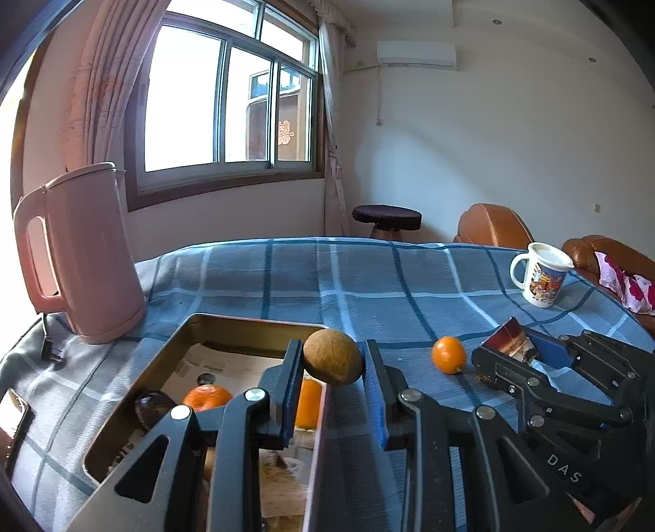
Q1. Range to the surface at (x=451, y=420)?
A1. Approx. 67 millimeters

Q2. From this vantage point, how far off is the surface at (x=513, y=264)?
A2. Approx. 378 millimeters

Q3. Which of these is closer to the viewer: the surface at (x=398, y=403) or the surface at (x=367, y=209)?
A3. The surface at (x=398, y=403)

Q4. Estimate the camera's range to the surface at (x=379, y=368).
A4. Approx. 95 millimeters

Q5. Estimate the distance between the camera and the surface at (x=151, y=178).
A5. Approx. 874 millimeters

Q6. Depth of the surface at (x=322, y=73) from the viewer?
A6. Approx. 1742 millimeters

